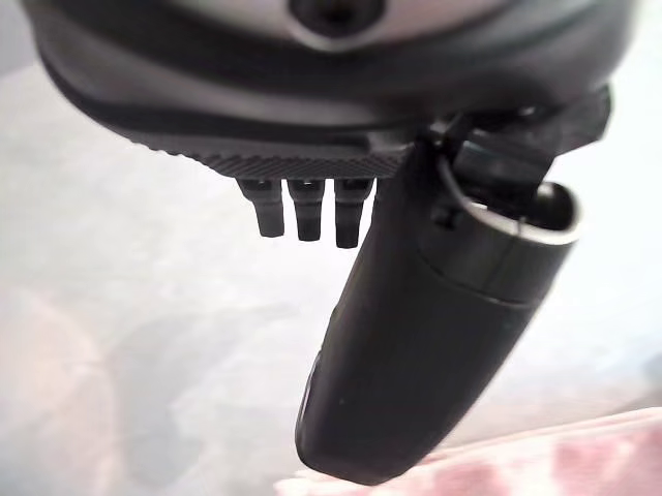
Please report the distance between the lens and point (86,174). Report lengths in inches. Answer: 16.6 inches
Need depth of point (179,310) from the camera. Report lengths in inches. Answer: 13.1 inches
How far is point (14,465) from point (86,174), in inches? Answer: 13.6 inches
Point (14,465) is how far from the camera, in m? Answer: 0.315 metres
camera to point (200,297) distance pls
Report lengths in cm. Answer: 33.2 centimetres
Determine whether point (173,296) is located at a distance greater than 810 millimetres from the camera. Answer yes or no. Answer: no
